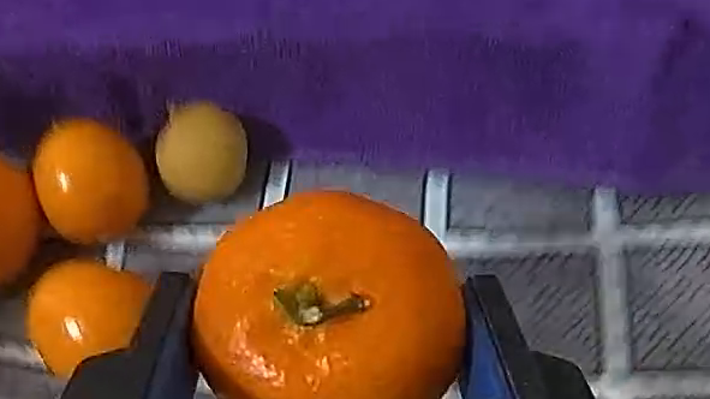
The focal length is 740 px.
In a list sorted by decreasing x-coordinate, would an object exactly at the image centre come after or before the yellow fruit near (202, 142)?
before
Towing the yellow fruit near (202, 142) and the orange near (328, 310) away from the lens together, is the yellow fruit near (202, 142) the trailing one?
no
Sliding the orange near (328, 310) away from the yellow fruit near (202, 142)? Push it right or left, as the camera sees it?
right
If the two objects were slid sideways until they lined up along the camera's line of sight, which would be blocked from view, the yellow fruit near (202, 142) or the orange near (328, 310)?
the yellow fruit
